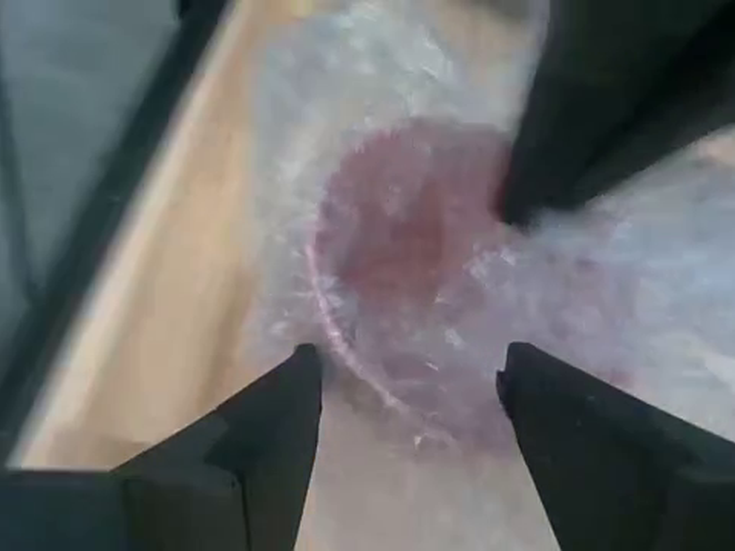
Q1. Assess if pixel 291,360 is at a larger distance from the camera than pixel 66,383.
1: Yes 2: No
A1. 2: No

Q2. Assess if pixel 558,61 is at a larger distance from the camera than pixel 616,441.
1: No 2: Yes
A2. 2: Yes

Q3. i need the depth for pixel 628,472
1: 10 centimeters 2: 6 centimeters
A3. 2: 6 centimeters

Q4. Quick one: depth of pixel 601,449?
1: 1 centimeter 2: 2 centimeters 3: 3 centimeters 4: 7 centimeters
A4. 4: 7 centimeters

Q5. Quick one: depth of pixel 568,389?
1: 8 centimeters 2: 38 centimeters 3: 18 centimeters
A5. 1: 8 centimeters

